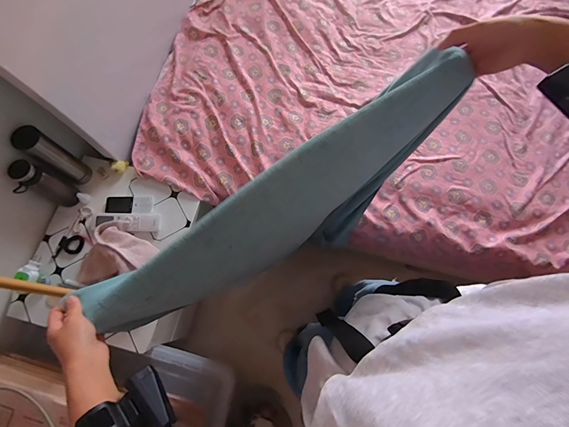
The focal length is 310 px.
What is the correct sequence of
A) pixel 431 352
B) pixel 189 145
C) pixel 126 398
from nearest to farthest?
pixel 431 352, pixel 126 398, pixel 189 145

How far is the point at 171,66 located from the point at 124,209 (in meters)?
0.502

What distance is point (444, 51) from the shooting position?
44.2cm

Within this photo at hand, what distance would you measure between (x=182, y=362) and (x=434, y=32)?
1.336 meters

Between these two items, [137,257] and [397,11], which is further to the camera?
[397,11]

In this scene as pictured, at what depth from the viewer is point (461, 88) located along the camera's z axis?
1.512 feet

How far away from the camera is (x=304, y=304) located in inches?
70.23

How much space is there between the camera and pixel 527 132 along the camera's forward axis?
97.1 cm

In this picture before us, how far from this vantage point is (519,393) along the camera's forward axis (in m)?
0.165

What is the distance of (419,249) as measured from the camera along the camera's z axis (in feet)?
3.091

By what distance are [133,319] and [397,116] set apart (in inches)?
18.91

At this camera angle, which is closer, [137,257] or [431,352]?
[431,352]

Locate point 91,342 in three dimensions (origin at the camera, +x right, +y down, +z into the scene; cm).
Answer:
(-23.9, 15.9, 38.6)

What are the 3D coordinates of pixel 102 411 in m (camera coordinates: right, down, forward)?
(-0.188, 0.205, 0.323)

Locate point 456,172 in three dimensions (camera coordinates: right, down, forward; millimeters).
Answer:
(518, -122, 939)

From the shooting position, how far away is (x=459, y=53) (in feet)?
1.401

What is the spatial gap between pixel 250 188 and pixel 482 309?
303 millimetres

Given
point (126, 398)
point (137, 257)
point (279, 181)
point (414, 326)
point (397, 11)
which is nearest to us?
point (414, 326)

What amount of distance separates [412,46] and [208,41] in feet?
2.293

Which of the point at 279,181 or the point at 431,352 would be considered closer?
the point at 431,352

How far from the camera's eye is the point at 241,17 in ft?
3.596

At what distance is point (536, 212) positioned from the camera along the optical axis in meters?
0.906

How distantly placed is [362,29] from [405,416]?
121.9cm
